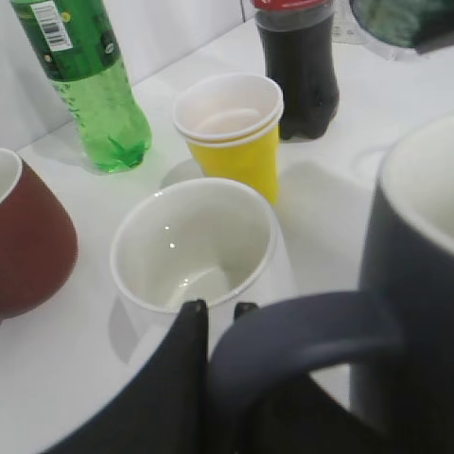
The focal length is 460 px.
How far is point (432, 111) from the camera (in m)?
0.377
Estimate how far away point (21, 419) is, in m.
0.263
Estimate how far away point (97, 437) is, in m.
0.064
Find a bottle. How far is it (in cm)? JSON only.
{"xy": [69, 32], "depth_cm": 31.8}
